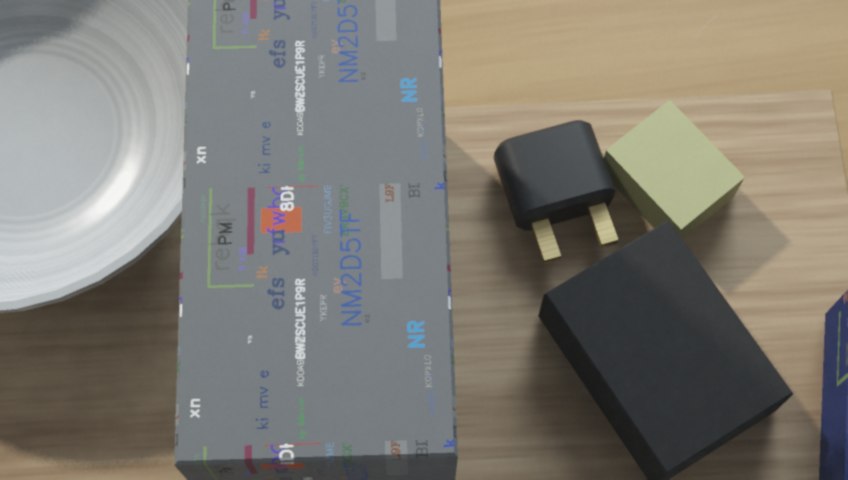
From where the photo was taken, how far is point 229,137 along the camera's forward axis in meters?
0.319

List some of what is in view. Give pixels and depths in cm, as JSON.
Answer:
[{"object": "box", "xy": [662, 353], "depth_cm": 48.5}]

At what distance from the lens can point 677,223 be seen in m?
0.510

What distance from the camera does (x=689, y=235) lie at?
0.530m

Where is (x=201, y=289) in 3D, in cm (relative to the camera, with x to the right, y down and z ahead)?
(-4.8, 1.1, 30.7)

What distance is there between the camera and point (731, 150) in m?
0.542

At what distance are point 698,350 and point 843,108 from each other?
5.06 inches

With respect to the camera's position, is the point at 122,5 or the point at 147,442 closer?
the point at 147,442

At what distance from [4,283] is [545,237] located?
0.641 feet

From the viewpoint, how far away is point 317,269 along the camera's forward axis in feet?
1.013

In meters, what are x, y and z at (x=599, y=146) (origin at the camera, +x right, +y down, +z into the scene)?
(0.067, -0.036, 0.542)

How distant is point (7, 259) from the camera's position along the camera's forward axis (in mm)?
518

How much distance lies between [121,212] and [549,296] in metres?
0.162

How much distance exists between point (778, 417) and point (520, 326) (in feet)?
0.320

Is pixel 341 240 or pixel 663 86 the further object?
pixel 663 86

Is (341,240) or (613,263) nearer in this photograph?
(341,240)

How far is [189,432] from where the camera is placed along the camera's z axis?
29.7 cm

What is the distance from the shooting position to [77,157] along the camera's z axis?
0.536 m
